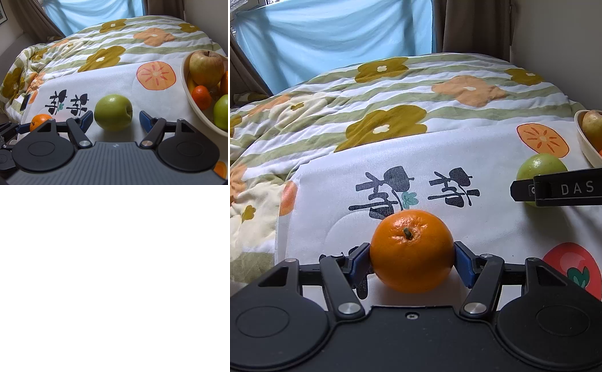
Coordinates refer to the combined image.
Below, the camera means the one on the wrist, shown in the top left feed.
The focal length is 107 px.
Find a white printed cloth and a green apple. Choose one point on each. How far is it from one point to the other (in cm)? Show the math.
White printed cloth: at (114, 79), depth: about 22.3 cm
Green apple: at (113, 112), depth: about 11.4 cm
Offset in the image plane: about 4.3 cm
Depth offset = 22.3 - 11.4 = 10.9 cm
Total distance = sqrt(offset in the image plane^2 + depth offset^2) = sqrt(4.3^2 + 10.9^2) = 11.7 cm
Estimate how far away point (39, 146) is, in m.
0.044
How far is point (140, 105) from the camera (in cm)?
17.2
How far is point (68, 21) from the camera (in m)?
1.176
